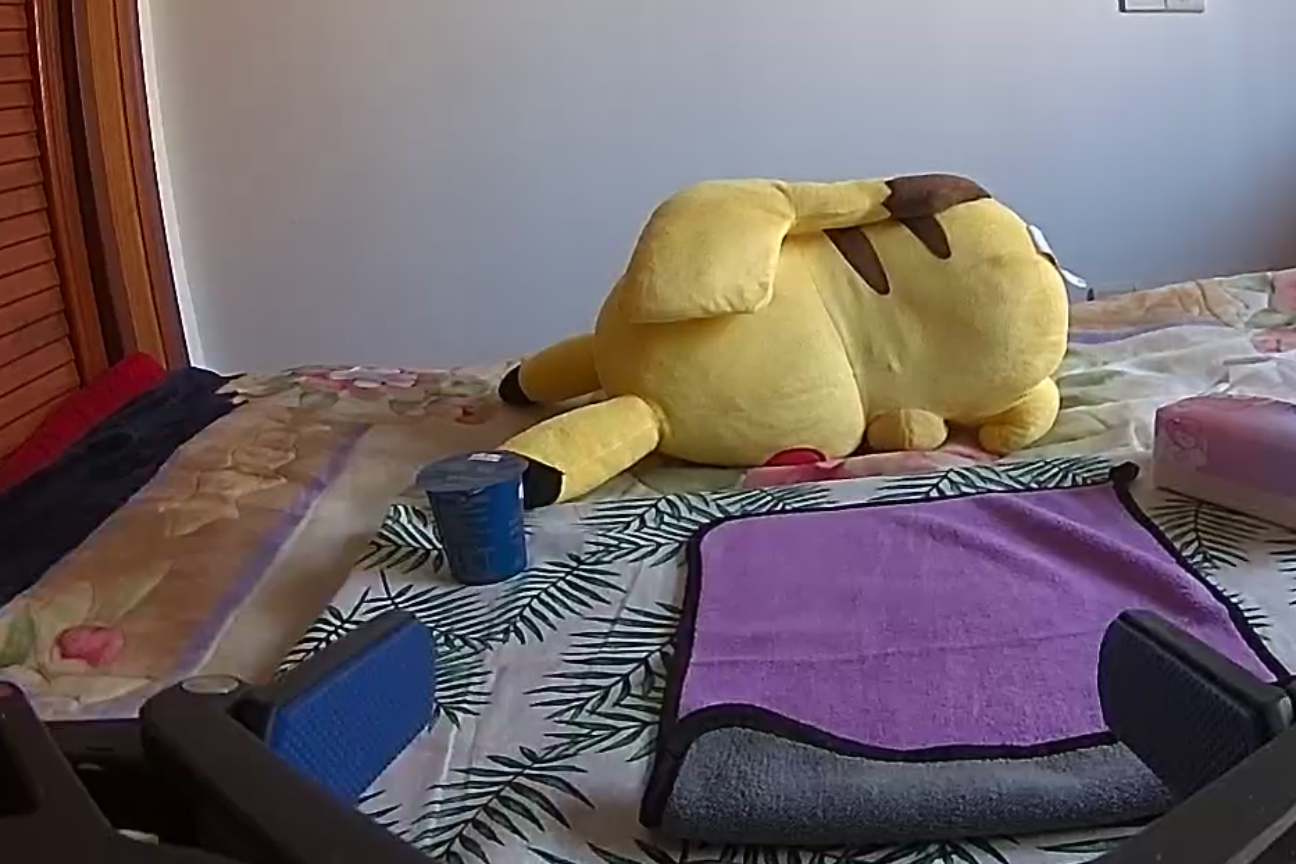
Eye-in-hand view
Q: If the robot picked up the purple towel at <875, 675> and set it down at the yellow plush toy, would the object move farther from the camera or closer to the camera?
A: farther
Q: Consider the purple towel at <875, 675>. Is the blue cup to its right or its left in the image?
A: left
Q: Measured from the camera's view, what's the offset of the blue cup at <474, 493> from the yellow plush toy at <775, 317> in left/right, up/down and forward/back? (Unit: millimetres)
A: 177 left; 115 down; 207 back
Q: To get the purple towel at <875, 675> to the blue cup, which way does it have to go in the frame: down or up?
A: up
